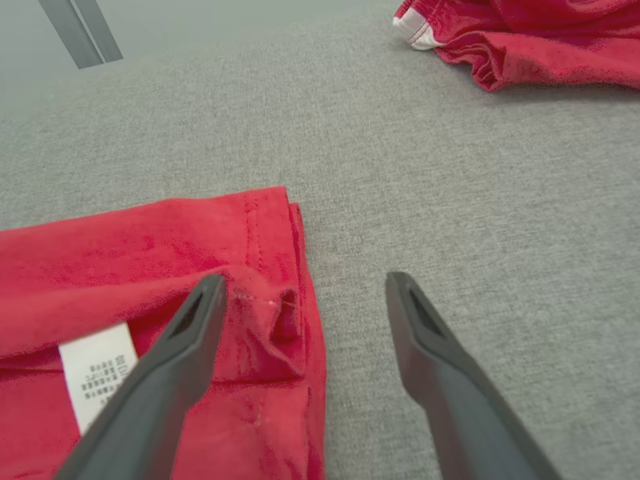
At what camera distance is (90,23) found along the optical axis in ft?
1.887

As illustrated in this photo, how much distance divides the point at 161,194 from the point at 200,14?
1.732 ft

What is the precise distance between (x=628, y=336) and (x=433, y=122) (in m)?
0.121

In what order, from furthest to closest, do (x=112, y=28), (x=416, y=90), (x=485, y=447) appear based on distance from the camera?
(x=112, y=28) → (x=416, y=90) → (x=485, y=447)

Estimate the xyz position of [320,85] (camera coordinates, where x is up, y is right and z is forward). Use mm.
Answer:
(90, 0, 236)

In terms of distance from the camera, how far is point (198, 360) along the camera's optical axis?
80 millimetres

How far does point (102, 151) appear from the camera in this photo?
21.5 cm

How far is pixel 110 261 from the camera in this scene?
14.3 centimetres

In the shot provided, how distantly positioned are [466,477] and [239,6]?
67.2 centimetres

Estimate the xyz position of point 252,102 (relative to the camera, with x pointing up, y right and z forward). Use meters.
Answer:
(0.079, -0.040, 0.231)

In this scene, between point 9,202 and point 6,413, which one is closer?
point 6,413

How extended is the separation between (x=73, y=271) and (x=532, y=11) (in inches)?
9.18

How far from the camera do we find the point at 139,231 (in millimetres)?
147

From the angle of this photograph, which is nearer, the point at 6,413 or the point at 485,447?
the point at 485,447

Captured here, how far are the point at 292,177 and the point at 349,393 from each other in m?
0.100

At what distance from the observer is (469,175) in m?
0.174

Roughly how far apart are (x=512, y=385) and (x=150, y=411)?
0.101 m

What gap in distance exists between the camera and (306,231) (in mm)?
161

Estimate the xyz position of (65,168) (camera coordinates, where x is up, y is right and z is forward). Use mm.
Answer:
(40, -140, 209)

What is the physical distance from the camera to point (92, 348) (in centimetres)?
11.9

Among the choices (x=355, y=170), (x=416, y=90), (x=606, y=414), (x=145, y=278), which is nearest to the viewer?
(x=606, y=414)

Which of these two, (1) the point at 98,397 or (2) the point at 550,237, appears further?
(2) the point at 550,237

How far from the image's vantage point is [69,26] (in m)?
0.571
